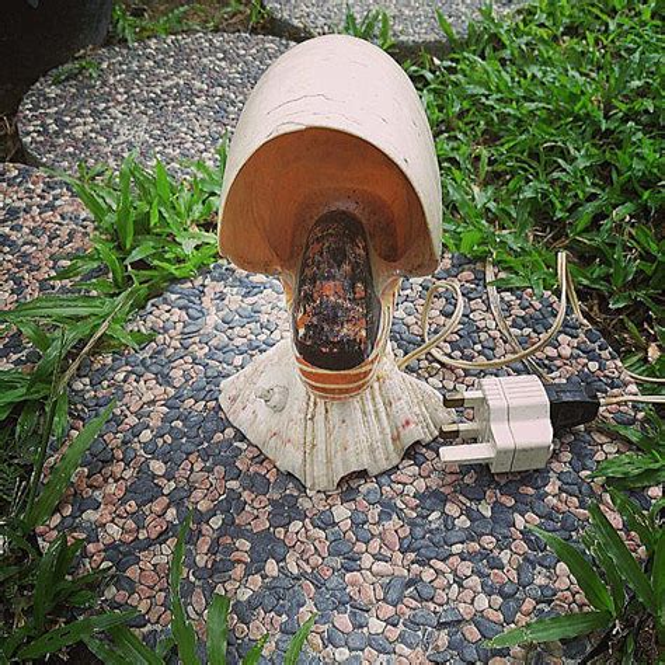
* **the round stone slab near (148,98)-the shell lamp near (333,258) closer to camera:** The shell lamp
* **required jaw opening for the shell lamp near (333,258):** 4 inches
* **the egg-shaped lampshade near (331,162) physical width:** 4 inches
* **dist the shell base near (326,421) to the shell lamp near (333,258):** 4 inches
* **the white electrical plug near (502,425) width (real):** 2 inches
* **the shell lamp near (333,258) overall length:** 9 inches
